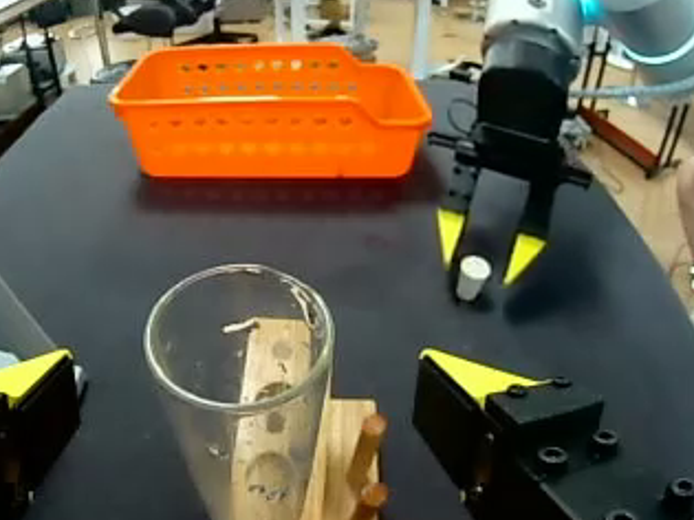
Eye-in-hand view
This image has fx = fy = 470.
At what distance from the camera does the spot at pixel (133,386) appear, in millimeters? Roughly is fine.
260 mm from the camera.
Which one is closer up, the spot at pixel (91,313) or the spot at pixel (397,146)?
The nearer one is the spot at pixel (91,313).
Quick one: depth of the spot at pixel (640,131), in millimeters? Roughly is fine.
Looks like 2406 mm.
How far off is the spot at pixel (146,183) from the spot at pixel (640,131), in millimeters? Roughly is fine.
Estimated: 2923 mm.
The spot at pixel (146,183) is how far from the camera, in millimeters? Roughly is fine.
Depth: 412 mm.
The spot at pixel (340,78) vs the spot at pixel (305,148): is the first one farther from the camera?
Yes.
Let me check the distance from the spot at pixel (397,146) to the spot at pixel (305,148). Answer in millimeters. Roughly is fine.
Straight line: 85 mm.
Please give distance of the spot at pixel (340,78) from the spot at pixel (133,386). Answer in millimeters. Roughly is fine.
Somewhere around 390 mm.
